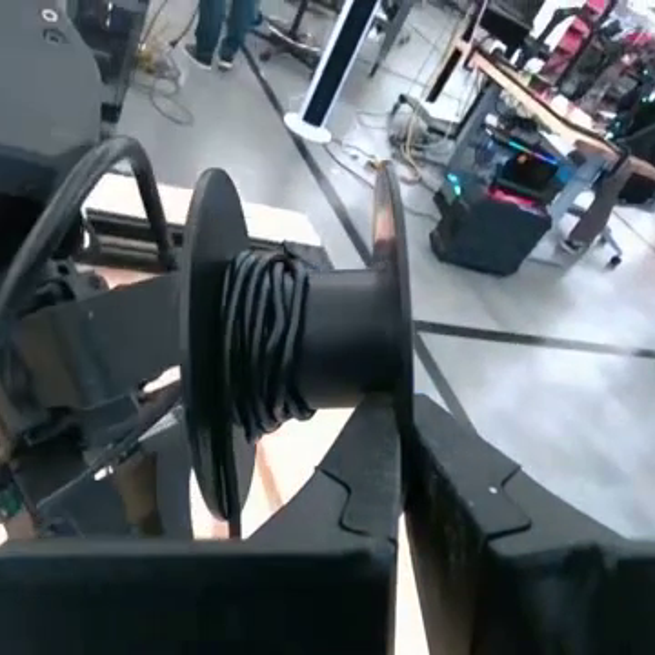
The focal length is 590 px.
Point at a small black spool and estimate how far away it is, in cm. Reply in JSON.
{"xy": [348, 361], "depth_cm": 11.8}
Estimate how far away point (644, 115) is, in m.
3.253
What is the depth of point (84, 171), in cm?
17.0
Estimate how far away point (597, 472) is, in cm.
220.6
